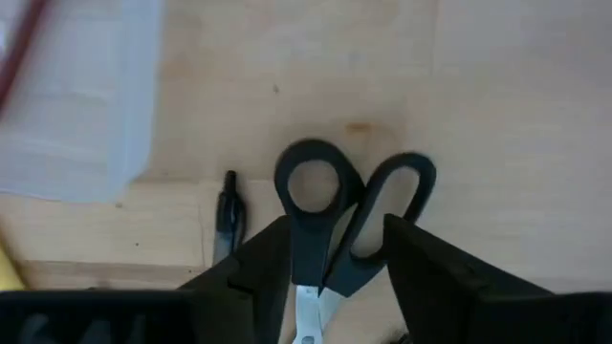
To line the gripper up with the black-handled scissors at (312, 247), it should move zero inches left and one inch down.
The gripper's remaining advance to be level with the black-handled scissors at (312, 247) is one inch.
